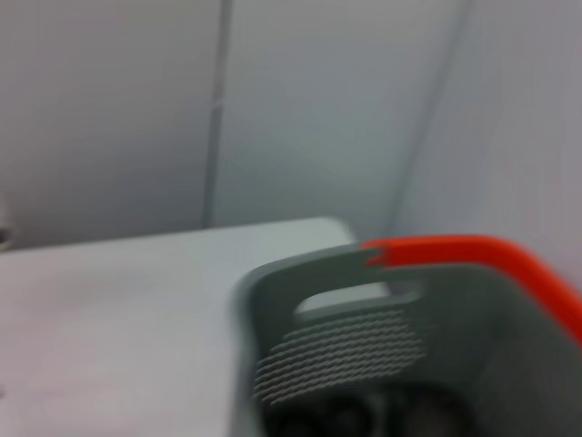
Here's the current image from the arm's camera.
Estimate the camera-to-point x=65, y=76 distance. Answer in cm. 63.9 cm.
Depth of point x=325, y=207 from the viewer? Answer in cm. 89.7 cm.
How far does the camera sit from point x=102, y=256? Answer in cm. 66.4 cm.
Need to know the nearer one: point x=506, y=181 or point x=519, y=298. Point x=519, y=298.
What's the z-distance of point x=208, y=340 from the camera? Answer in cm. 58.6 cm.
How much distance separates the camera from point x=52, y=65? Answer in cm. 62.6 cm.
